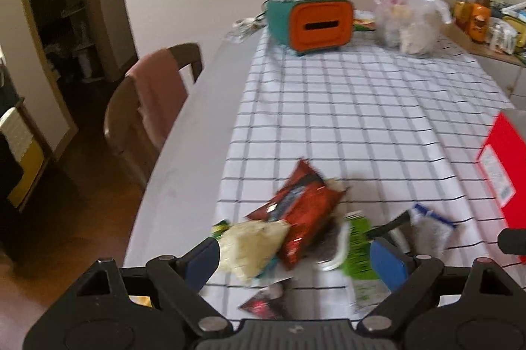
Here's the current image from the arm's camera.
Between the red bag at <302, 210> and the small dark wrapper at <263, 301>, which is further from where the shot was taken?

The red bag.

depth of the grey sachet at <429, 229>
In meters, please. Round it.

About 0.31 meters.

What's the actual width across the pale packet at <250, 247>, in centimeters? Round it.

About 6 centimeters.

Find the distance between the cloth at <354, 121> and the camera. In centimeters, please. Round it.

About 48 centimeters.

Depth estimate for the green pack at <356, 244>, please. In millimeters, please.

About 295 millimeters.

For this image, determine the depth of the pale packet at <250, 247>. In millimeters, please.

About 260 millimeters.

